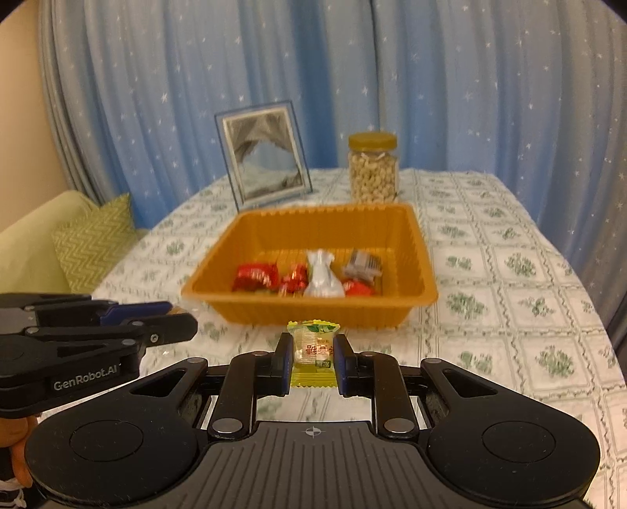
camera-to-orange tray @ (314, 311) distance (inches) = 11.6
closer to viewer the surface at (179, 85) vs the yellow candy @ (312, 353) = yellow candy @ (312, 353)
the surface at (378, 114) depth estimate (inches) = 27.4
